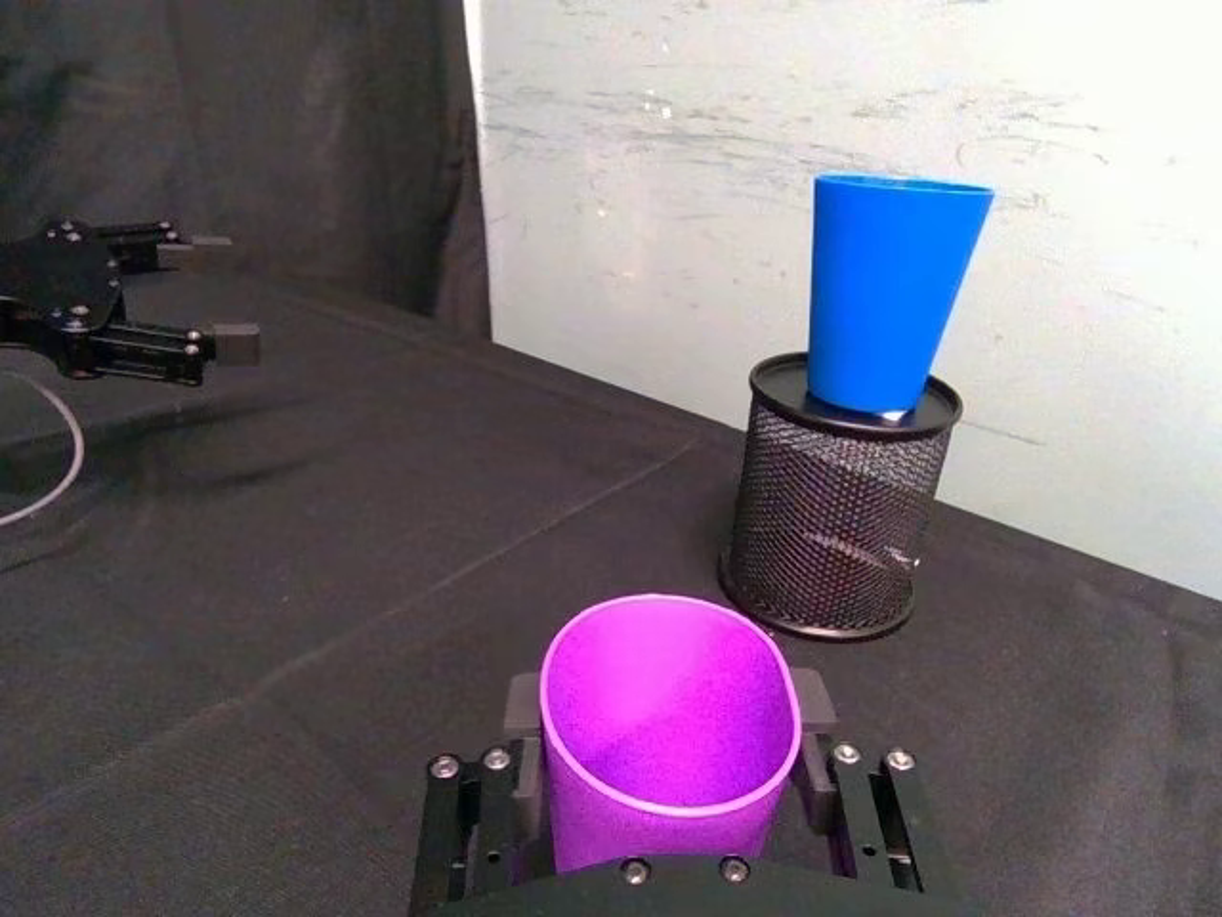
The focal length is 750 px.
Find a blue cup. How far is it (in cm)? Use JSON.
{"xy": [892, 237], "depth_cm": 25.3}
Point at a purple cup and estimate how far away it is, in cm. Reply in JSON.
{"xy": [669, 702], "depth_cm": 17.5}
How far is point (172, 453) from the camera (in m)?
0.433
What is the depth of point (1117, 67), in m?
0.522
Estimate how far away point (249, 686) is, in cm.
27.2
